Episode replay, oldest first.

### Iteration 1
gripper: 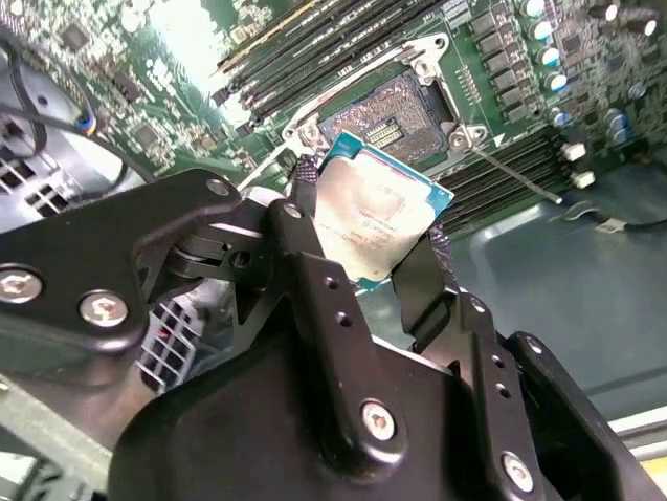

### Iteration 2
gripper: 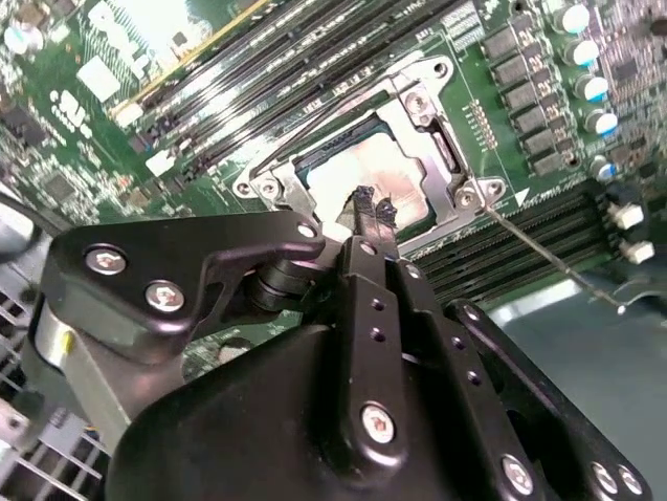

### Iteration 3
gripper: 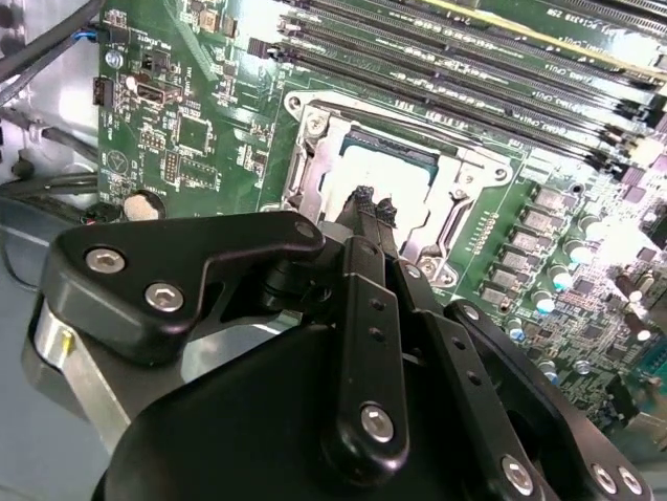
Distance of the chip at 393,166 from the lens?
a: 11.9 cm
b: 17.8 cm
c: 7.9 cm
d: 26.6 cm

b

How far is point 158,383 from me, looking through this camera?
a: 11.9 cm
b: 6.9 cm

b

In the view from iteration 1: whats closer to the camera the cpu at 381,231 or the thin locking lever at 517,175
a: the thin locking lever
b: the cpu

b

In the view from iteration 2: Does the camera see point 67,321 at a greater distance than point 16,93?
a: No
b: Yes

a

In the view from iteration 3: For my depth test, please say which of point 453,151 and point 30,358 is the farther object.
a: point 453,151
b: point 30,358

a

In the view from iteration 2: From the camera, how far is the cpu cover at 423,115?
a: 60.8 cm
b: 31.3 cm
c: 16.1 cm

c

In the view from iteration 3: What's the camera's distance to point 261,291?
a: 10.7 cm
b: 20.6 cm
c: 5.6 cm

a

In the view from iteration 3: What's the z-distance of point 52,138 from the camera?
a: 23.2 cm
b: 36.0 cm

a

